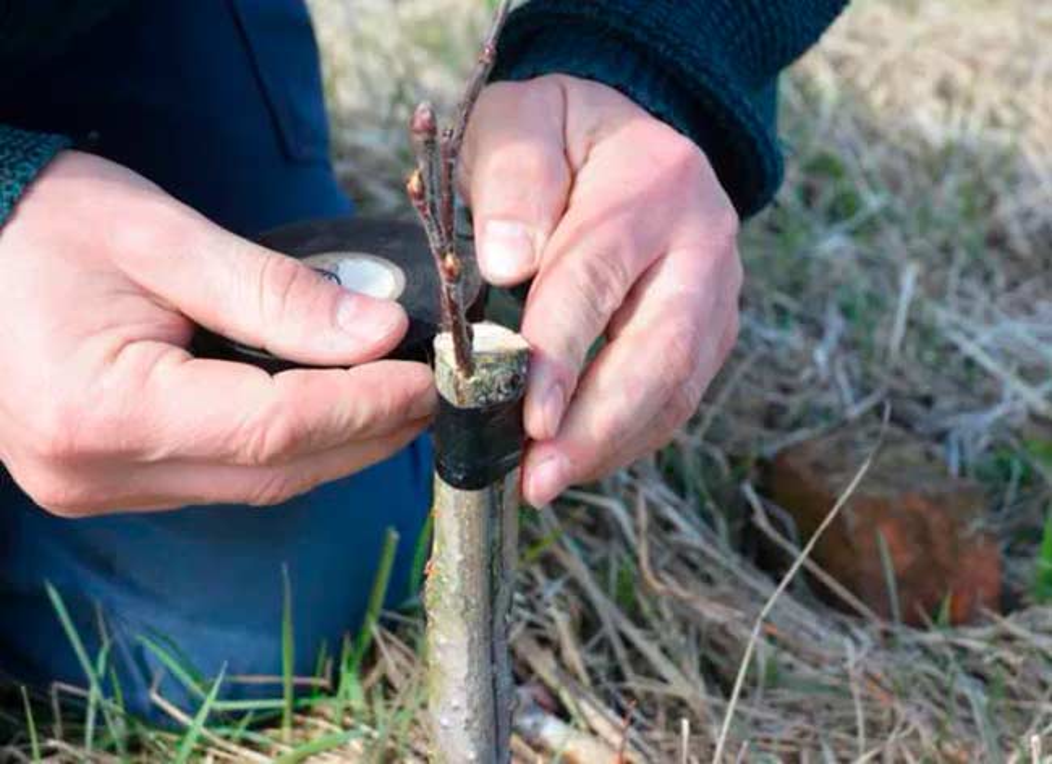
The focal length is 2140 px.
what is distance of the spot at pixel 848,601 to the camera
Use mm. 754 millimeters.
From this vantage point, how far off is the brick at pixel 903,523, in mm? 766 millimeters.
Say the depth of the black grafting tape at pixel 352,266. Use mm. 597 millimeters.
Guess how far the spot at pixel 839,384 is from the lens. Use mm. 872 millimeters.
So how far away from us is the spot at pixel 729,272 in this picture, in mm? 606 millimeters.
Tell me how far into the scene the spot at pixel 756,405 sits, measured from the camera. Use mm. 853 millimeters.
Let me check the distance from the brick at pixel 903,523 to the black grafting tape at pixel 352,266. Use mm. 263 millimeters.
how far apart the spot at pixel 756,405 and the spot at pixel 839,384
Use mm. 42 millimeters.
